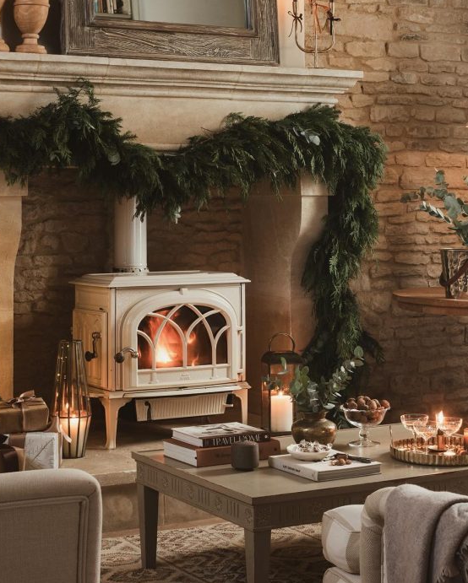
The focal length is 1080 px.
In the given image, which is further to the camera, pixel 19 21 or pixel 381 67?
pixel 381 67

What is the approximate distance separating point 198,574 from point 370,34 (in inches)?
144

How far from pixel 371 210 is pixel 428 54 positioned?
1.36m

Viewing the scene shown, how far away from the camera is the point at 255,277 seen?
6.12 metres

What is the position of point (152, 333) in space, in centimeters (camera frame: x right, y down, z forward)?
(-39, 20, 517)

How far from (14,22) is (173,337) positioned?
168cm

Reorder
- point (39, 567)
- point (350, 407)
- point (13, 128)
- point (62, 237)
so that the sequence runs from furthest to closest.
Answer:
point (62, 237) → point (13, 128) → point (350, 407) → point (39, 567)

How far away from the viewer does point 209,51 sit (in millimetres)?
5451

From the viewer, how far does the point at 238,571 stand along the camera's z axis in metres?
4.04

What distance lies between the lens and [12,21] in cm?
510

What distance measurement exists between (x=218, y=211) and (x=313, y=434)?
2520 mm

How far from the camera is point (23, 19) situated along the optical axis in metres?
4.97

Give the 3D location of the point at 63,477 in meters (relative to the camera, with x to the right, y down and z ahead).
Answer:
(-0.40, 0.44, 2.50)

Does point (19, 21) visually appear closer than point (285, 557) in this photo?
No

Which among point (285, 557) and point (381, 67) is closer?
point (285, 557)

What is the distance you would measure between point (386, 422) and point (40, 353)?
2.05 meters

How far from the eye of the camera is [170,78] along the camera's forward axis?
17.2ft

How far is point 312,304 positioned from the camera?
5837 millimetres

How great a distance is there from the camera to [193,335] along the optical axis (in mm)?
5317

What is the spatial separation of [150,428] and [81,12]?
210cm

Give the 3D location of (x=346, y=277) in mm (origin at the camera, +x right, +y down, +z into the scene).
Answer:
(598, -76, 5749)

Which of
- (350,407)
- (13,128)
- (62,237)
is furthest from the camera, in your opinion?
(62,237)

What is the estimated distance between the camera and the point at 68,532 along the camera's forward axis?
2.50 meters
